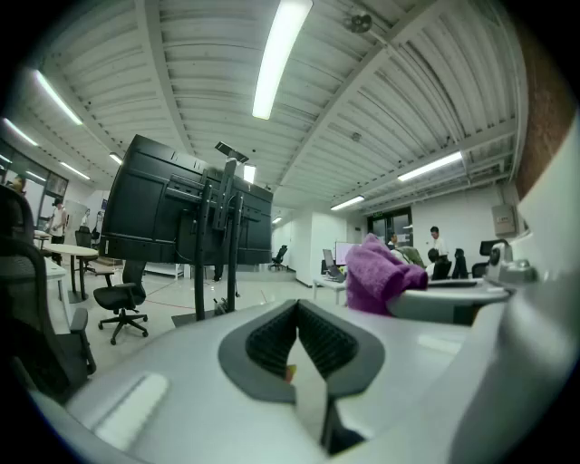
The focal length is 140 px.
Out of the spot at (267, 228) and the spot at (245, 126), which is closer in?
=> The spot at (267, 228).
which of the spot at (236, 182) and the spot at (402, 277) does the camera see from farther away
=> The spot at (236, 182).
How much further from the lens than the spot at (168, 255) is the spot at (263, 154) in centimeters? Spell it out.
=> One hundred seventy-eight centimetres.
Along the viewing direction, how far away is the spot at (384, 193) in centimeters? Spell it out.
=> Three hundred thirty-eight centimetres.
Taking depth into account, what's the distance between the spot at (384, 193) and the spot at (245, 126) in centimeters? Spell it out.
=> Three hundred seventy-six centimetres.
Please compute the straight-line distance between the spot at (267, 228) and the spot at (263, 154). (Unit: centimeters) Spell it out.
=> One hundred eighty-six centimetres.
